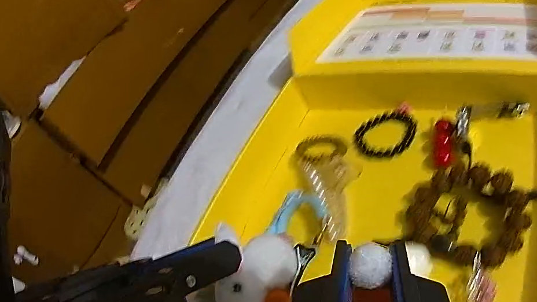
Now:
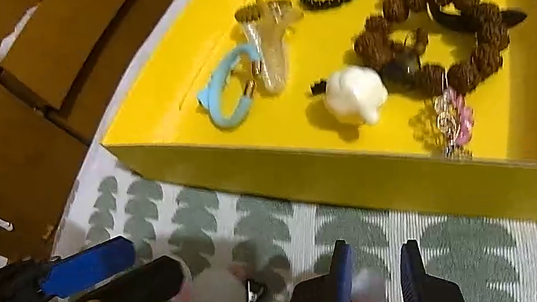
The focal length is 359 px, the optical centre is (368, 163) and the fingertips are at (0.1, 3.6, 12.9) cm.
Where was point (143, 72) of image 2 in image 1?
[215, 199]
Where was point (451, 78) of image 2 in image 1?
[482, 256]
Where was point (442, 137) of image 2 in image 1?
out of view
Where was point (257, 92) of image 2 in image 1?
[323, 242]
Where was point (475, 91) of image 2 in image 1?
[501, 266]
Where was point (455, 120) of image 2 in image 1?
[482, 292]
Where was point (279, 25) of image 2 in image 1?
[342, 181]
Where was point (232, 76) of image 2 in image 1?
[297, 212]
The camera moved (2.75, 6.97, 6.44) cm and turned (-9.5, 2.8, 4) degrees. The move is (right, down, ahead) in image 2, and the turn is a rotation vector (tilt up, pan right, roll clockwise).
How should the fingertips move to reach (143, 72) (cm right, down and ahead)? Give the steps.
Match in image 1: (215, 199)
Lens distortion: too large to triangulate
Depth ≈ 25.1 cm
Right of the camera ≈ -18.9 cm
Down from the camera ≈ -7.7 cm
From the fingertips = (right, down, depth) - fingertips = (-18.9, -7.7, 25.1) - (0.1, 3.6, 12.9) = (-19.0, -11.3, 12.2) cm
Would the fingertips close on that exact spot? no
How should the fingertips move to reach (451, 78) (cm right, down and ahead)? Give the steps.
Match in image 1: (482, 256)
Lens distortion: too large to triangulate
Depth ≈ 19.6 cm
Right of the camera ≈ 4.7 cm
Down from the camera ≈ -4.8 cm
From the fingertips = (right, down, depth) - fingertips = (4.7, -4.8, 19.6) - (0.1, 3.6, 12.9) = (4.6, -8.4, 6.7) cm
Would the fingertips close on that exact spot? no
